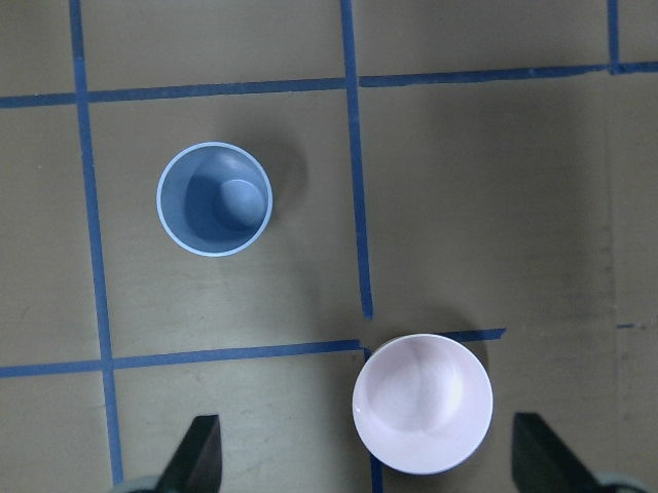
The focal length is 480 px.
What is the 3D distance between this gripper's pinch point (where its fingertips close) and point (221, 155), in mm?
256

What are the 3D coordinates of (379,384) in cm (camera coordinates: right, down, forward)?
(4.3, 12.8, 43.9)

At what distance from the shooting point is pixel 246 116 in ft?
1.393

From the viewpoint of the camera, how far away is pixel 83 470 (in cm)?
43.4

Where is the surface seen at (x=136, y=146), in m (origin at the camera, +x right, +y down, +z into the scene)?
(-0.175, -0.088, 0.422)

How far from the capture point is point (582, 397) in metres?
0.452

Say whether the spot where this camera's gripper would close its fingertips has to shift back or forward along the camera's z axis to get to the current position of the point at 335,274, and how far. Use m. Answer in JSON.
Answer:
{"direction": "forward", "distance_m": 0.275}

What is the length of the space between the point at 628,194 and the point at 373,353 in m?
0.281

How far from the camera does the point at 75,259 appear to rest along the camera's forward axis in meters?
0.424

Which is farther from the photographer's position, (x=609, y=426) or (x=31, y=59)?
(x=609, y=426)

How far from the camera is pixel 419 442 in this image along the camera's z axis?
0.432 meters

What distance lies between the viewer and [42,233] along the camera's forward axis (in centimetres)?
42.2

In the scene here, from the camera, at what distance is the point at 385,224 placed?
435 millimetres

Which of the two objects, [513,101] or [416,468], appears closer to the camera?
[416,468]

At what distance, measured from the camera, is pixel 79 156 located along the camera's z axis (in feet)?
1.377

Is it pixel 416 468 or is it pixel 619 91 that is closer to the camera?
pixel 416 468

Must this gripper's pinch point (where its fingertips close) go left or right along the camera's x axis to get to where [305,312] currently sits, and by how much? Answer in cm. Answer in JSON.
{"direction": "left", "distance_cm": 3.7}

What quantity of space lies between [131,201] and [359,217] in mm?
205

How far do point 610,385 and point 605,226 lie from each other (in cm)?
15.2

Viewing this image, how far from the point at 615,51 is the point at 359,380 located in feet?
1.245

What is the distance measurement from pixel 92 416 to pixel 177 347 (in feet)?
0.328

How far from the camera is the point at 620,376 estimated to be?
45.2cm

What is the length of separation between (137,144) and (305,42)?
175 mm

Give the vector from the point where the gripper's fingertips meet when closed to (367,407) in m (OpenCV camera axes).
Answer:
(0.019, 0.090, 0.276)

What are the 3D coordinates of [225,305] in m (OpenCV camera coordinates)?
(-0.098, 0.054, 0.433)
